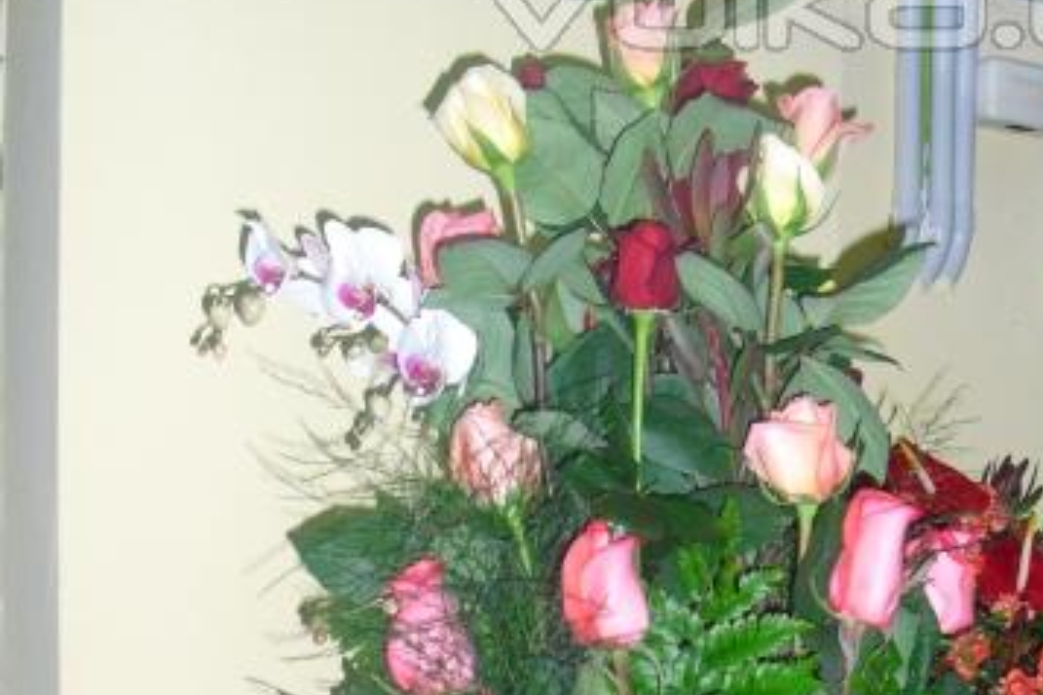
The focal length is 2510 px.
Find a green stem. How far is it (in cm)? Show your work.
Pixel: (641, 386)
Endpoints: (635, 489), (644, 310)
Size in pixels = sqrt((644 - 635)^2 + (489 - 310)^2) = 179 px
Physical size ≈ 8.3 cm
Distance from the camera = focal length * physical size / size in pixels = 2510 * 8.3 / 179 = 116.4 cm
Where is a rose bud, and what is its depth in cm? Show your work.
Pixel: (872, 559)
Endpoints: (860, 623), (883, 492)
Size in pixels = sqrt((883 - 860)^2 + (623 - 492)^2) = 133 px
Physical size ≈ 6.1 cm
Distance from the camera = focal length * physical size / size in pixels = 2510 * 6.1 / 133 = 115.1 cm
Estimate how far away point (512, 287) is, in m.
1.208
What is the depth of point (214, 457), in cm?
147.6
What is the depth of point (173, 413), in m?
1.458
